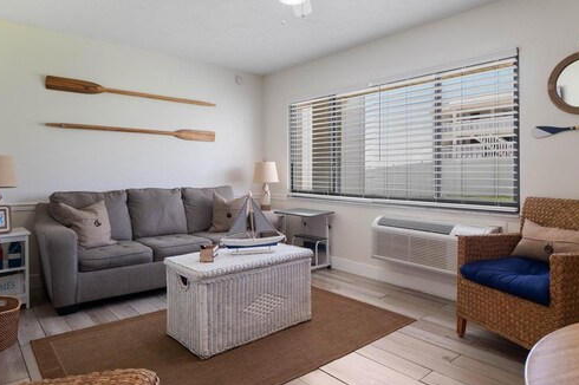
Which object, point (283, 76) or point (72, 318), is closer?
point (72, 318)

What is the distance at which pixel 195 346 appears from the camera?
2.29 metres

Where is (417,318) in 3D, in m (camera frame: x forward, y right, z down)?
(2.88, 0.97, 0.95)

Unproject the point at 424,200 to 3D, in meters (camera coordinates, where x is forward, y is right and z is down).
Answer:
(3.54, 1.26, 0.07)

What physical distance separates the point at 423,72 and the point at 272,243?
2.11m

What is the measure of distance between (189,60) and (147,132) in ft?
3.38

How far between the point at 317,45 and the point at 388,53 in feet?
2.44

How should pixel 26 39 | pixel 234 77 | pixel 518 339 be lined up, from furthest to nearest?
pixel 234 77, pixel 26 39, pixel 518 339

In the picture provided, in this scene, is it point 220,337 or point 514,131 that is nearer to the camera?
point 220,337

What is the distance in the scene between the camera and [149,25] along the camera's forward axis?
341 centimetres

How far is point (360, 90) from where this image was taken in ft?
13.3

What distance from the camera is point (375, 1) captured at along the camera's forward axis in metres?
2.92

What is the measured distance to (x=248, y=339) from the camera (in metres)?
2.45

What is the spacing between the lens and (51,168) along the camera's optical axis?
11.9 ft

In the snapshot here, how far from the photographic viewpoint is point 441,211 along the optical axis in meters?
3.35

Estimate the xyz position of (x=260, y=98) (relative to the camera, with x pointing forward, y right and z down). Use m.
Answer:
(5.22, -0.40, -1.30)

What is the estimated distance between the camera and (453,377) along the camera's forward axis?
207 centimetres

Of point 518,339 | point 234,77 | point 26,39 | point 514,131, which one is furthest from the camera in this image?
point 234,77

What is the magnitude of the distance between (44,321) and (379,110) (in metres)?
3.44

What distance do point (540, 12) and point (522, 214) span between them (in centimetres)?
147

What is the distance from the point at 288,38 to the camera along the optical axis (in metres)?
3.74

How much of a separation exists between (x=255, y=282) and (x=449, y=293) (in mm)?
1813

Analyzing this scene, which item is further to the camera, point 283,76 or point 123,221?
point 283,76
